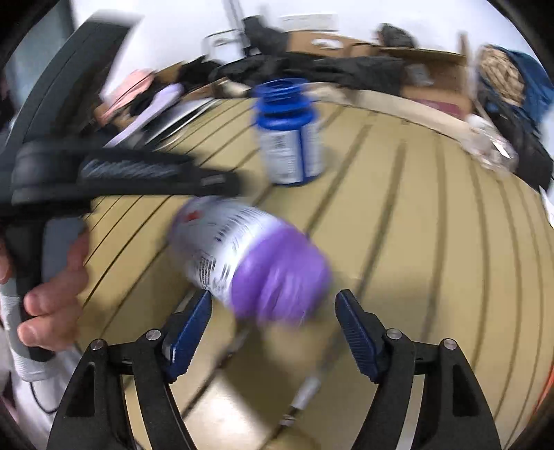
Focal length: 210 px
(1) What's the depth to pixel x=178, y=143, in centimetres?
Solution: roughly 36.0 cm
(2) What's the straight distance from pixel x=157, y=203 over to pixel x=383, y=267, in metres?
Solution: roughly 0.273 m
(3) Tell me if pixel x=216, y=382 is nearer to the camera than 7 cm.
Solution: no
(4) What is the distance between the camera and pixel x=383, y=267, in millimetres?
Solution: roughly 155 mm
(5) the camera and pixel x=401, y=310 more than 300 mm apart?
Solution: no
